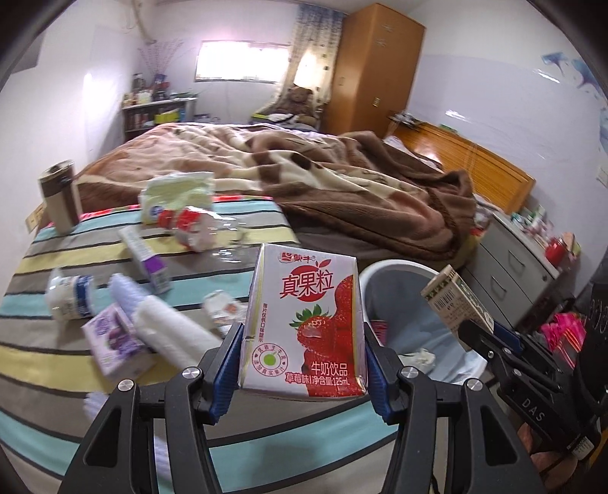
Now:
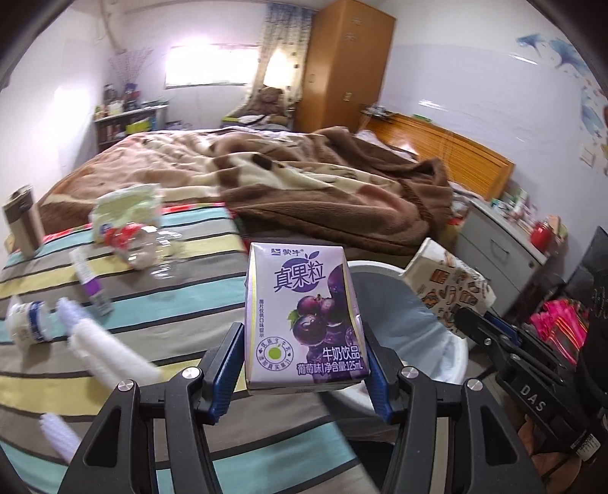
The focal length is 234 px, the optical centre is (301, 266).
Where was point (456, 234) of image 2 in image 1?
[476, 244]
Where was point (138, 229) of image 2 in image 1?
[200, 213]
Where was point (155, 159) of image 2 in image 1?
[191, 149]
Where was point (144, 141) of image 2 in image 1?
[177, 132]
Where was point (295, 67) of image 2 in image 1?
[325, 68]
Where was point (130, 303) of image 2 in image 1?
[191, 283]
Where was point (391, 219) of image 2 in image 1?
[420, 225]
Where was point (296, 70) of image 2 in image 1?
[326, 72]
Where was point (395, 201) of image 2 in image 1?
[423, 209]
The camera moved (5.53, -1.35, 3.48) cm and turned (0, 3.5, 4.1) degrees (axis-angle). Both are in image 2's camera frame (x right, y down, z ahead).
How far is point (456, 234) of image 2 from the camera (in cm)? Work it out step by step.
Match in image 1: (476, 244)
Lens distortion: too large to triangulate
Depth ≈ 82.9 cm
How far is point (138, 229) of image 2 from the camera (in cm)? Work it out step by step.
Match in image 1: (200, 213)
Lens distortion: too large to triangulate
Depth ≈ 24.8 cm
